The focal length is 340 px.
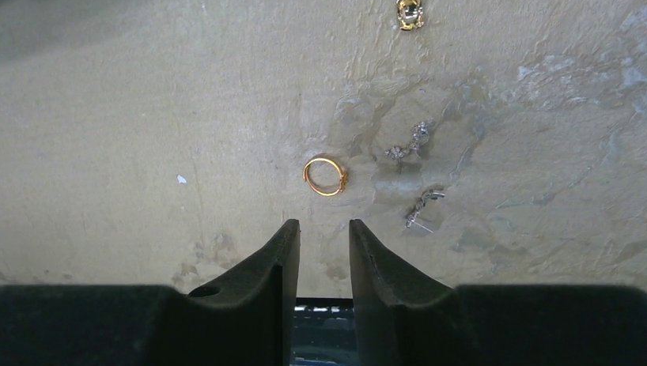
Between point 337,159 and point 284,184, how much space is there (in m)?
0.03

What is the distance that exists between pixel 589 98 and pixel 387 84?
0.08 metres

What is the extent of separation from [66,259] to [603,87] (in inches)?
13.64

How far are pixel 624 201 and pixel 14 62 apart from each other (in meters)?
0.31

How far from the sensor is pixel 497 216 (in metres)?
0.17

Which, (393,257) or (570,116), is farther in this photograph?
(570,116)

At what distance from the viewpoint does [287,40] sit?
14.8 cm

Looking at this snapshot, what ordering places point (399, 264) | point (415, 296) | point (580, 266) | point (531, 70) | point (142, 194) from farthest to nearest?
point (142, 194) > point (580, 266) > point (531, 70) > point (399, 264) > point (415, 296)

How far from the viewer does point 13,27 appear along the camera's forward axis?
0.559 feet

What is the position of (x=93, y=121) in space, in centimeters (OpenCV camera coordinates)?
(-12.7, -3.4, 19.0)

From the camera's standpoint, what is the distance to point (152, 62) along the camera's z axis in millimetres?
165

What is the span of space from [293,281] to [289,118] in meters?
0.08

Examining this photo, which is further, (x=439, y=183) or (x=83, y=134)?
(x=83, y=134)

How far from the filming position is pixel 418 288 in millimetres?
75

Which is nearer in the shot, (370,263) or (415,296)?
(415,296)

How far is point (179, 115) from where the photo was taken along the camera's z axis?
0.18 metres

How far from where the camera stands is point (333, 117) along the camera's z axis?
6.37 inches

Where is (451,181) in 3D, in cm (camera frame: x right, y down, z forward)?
(6.2, -0.1, 16.6)

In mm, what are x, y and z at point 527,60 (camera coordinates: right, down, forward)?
(80, -48, 134)

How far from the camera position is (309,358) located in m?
0.26

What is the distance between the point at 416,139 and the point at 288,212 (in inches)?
3.22

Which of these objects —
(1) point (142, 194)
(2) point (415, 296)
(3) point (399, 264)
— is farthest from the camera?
(1) point (142, 194)

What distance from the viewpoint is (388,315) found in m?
0.05
